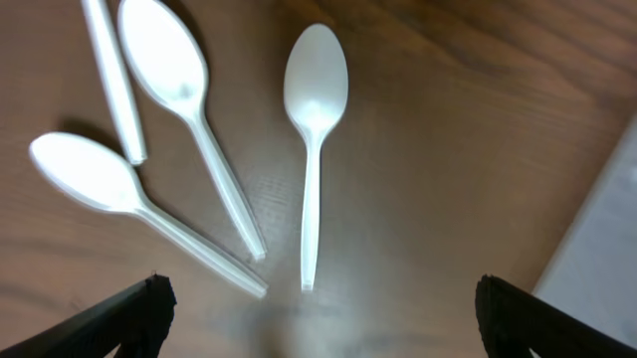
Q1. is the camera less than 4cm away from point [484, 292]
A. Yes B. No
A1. B

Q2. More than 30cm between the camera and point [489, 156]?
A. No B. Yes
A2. A

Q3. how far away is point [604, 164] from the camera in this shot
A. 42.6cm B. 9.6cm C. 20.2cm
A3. C

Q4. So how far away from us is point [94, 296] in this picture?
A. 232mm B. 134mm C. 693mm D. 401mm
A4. A

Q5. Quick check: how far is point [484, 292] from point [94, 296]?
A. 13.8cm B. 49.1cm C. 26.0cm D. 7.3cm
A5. C

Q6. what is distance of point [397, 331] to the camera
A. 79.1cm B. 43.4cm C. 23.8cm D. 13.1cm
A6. C

